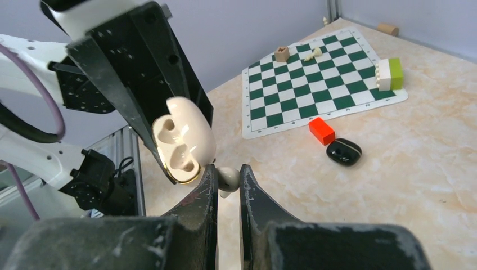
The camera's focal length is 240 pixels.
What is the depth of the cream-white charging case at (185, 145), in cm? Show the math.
Real span ≈ 5.2 cm
Edge pixels: (169, 98), (197, 176)
Span in pixels = √((197 − 169)² + (176 − 98)²) = 83 px
Distance = focal length × real span ÷ span in pixels = 240 × 5.2 ÷ 83 = 15.0 cm
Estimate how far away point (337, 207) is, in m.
0.373
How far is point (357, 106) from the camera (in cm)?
48.8
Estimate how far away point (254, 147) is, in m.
0.514
